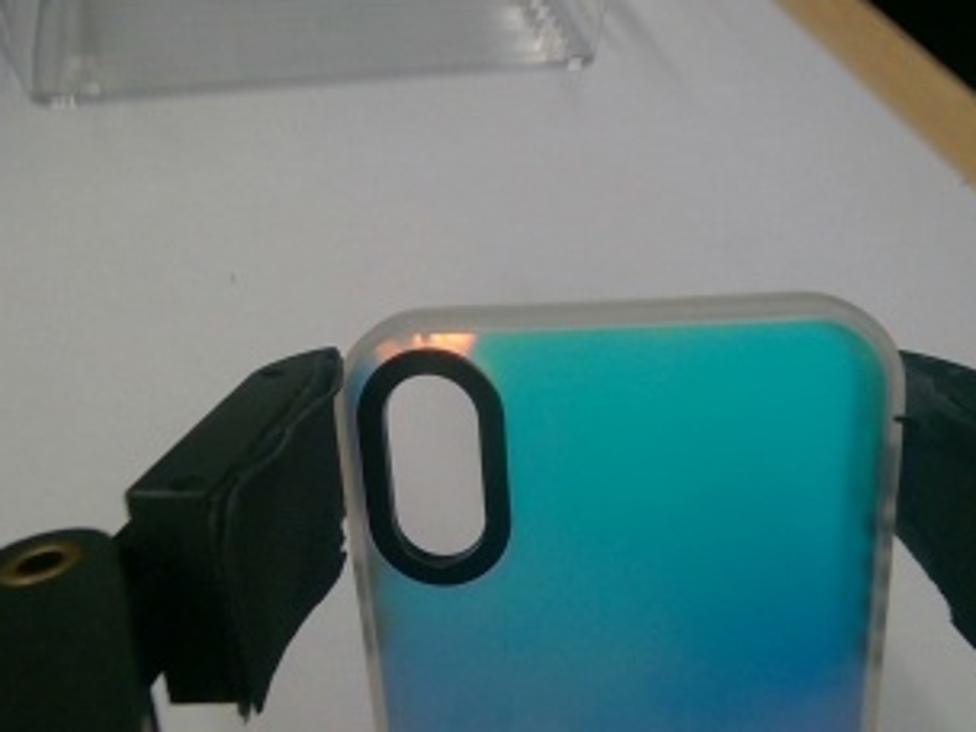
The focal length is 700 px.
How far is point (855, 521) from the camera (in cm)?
8.5
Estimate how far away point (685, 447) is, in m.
0.082
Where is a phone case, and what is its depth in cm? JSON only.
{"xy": [662, 595], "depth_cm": 8.5}
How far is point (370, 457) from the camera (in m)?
0.084
